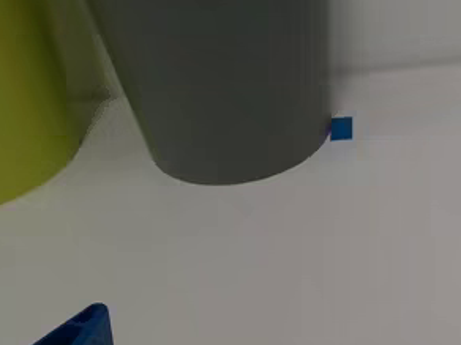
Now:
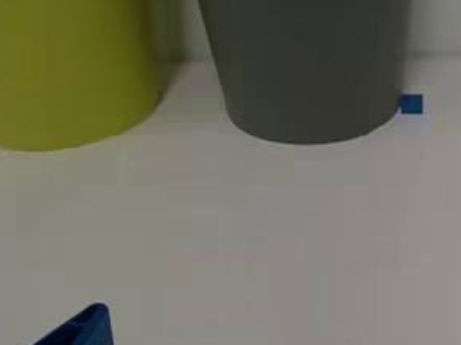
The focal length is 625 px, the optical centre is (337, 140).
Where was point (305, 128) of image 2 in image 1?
[233, 167]
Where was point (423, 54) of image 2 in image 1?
[353, 70]
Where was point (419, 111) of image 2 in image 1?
[349, 135]
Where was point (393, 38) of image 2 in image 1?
[315, 67]
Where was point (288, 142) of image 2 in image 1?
[217, 182]
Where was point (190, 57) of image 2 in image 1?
[112, 93]
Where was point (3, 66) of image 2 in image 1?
out of view
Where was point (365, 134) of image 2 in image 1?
[296, 166]
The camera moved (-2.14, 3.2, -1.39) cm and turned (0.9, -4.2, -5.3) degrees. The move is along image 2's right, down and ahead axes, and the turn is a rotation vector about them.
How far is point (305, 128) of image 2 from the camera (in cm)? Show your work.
Same point in image 1: (233, 167)
Lens distortion: small
Without the rotation = (233, 167) rotated by (-0.9, 4.2, 5.3) degrees = (277, 169)
Parallax in y = 169 - 128 = 41 px
Pixels from centre = 169 - 140 = 29 px
Depth = (focal length * move down - pixels from centre * move ahead) / parallax = (625 * 3.2 - 29 * (-1.39)) / 41 = (2000 - (-40.31)) / 41 = 2040.31 / 41 = 49.8 cm
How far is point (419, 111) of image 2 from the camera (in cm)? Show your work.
Same point in image 1: (349, 135)
Lens distortion: small
Without the rotation = (349, 135) rotated by (-0.9, 4.2, 5.3) degrees = (395, 148)
Parallax in y = 148 - 111 = 37 px
Pixels from centre = 148 - 140 = 8 px
Depth = (focal length * move down - pixels from centre * move ahead) / parallax = (625 * 3.2 - 8 * (-1.39)) / 37 = (2000 - (-11.12)) / 37 = 2011.12 / 37 = 54.4 cm
